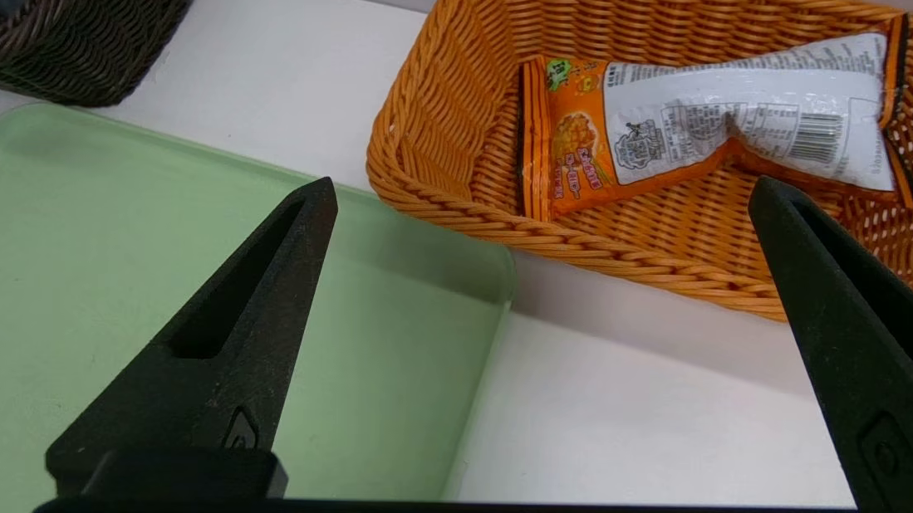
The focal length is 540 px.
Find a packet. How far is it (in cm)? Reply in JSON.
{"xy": [635, 128], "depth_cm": 28.5}
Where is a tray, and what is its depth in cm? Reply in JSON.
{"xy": [108, 208], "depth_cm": 35.4}
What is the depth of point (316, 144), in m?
0.38
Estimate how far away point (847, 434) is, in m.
0.08
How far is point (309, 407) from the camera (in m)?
0.30
